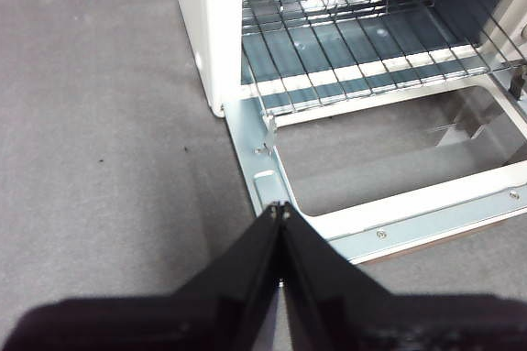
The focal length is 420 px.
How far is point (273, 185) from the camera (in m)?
0.328
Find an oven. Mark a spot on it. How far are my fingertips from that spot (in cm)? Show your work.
Where the fingertips would meet: at (283, 231), depth ≈ 12.3 cm
Oven: at (366, 43), depth ≈ 45.9 cm
Forward = object depth - fingertip depth = 45.9 - 12.3 = 33.6 cm
Right of the fingertips ≈ 9.4 cm
Down from the fingertips ≈ -12.7 cm
Total distance = √(forward² + right² + down²) = √(33.6² + 9.4² + (-12.7)²) = 37.1 cm
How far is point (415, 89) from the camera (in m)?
0.413
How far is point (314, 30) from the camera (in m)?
0.464
